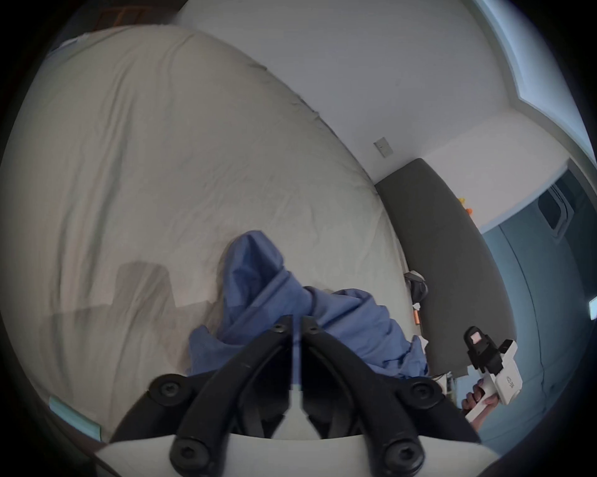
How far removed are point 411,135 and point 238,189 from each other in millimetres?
1521

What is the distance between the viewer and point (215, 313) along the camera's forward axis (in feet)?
0.446

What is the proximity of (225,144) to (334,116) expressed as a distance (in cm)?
117.8

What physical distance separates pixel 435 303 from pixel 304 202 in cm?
85.9

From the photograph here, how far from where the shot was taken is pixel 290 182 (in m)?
0.335

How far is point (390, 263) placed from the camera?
0.641m

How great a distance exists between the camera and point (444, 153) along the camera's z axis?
3.442 feet

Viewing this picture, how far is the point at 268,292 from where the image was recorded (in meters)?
0.140

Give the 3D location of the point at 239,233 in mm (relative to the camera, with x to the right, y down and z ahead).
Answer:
(-67, -6, 196)

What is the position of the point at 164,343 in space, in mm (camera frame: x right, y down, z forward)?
(-101, 79, 93)

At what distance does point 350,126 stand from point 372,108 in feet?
0.731

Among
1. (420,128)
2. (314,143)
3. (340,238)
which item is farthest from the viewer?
(420,128)

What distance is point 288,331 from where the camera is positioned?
8.5 cm

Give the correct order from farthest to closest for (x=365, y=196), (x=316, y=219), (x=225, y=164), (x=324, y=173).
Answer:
(x=365, y=196), (x=324, y=173), (x=316, y=219), (x=225, y=164)

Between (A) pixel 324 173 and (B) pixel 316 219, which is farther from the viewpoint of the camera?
(A) pixel 324 173

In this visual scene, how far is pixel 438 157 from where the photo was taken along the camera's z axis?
1083mm

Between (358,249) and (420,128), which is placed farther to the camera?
(420,128)

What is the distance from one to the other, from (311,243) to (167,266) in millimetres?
217

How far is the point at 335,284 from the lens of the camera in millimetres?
296

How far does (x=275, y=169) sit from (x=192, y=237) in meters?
0.217

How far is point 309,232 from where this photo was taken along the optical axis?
1.004ft

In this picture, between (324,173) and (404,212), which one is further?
(404,212)

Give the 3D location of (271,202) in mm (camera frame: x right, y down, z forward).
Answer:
(-42, -54, 264)
